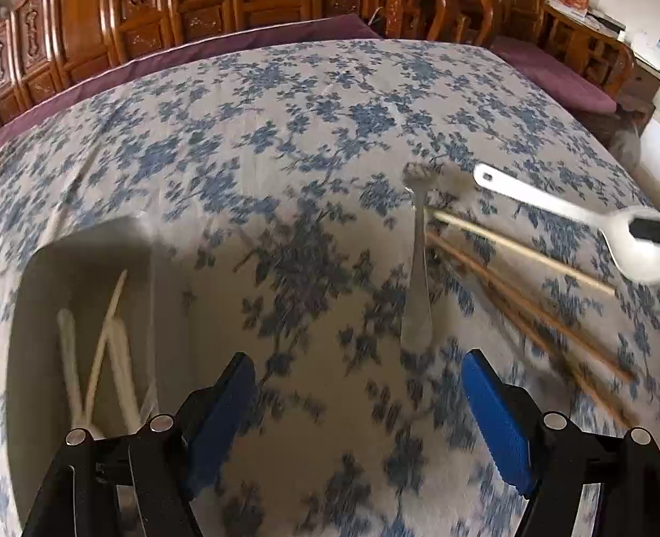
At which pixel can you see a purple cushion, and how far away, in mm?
[263,37], 783 mm

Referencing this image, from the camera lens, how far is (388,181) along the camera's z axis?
0.875 ft

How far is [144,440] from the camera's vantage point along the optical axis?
0.066 metres

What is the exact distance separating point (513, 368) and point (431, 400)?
0.060 metres

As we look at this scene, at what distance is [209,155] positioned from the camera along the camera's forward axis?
0.953 feet

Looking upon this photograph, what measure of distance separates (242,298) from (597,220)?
0.254 metres

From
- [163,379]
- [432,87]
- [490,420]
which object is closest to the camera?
[490,420]

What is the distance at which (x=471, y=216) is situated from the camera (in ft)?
0.812

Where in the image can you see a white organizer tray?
[87,281]

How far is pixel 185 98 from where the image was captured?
1.193 ft

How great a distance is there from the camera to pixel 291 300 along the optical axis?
0.207 m

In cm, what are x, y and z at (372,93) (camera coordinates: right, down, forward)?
(4.8, -21.3, 35.8)

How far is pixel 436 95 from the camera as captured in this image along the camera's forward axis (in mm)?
363

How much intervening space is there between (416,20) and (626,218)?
0.740 m

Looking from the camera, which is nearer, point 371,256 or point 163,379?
point 163,379

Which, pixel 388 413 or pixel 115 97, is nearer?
pixel 388 413

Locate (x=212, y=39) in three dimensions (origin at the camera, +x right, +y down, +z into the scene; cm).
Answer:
(-39.2, -71.9, 81.3)

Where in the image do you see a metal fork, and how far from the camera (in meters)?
(420, 270), 0.219 meters

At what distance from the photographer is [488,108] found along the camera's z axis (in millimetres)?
355

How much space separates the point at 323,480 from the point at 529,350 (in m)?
0.152
